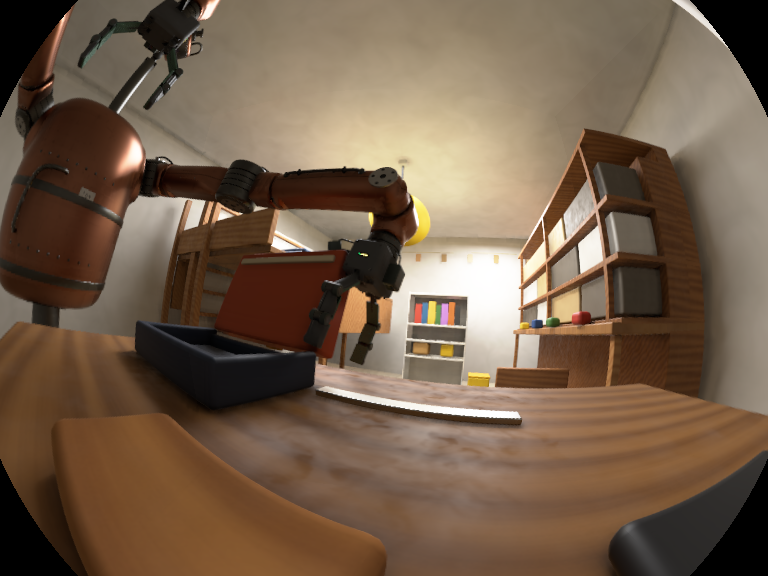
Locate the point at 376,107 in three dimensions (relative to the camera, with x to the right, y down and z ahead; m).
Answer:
(-0.065, -1.564, 1.809)

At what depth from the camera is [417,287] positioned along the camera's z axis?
4.798m

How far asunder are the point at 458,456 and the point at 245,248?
1903 mm

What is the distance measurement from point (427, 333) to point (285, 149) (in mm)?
3303

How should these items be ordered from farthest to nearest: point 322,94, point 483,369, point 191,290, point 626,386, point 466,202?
1. point 483,369
2. point 466,202
3. point 191,290
4. point 322,94
5. point 626,386

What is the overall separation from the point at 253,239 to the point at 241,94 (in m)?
1.422

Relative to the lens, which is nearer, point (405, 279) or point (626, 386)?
point (626, 386)

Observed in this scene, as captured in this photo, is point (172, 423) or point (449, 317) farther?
point (449, 317)

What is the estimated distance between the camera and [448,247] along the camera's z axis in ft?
15.524

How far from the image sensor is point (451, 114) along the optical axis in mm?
1789

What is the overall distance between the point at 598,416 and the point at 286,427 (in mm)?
330

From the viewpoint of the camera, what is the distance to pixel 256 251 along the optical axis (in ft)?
5.300

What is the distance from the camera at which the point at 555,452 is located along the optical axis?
0.138 metres

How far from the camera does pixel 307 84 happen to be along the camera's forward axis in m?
1.530

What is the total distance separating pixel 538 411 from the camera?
0.800 feet

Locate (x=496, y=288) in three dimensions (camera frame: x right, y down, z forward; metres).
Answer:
(2.051, 0.009, 4.309)

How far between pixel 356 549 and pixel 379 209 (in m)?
0.405

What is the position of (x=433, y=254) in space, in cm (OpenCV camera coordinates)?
(95.7, -64.8, 480.6)

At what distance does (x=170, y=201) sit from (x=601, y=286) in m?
3.945

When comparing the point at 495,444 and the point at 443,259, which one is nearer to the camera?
the point at 495,444

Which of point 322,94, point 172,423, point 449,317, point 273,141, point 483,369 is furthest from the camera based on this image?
point 483,369

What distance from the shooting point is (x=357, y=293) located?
2914mm

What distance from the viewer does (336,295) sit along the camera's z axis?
1.043 ft
